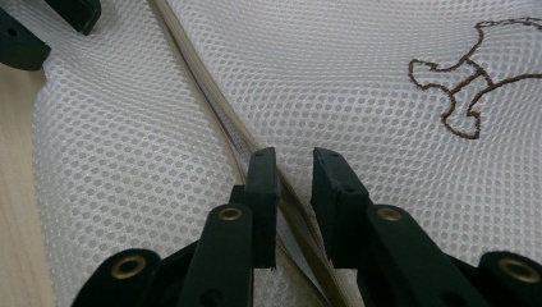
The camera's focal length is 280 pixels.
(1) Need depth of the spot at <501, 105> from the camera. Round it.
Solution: about 0.12 m
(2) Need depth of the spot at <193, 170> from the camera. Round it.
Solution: about 0.10 m
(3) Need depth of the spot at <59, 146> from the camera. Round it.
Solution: about 0.10 m
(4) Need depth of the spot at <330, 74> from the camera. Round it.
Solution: about 0.13 m
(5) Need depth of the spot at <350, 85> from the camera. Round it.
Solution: about 0.13 m
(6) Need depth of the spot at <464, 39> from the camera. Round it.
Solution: about 0.13 m
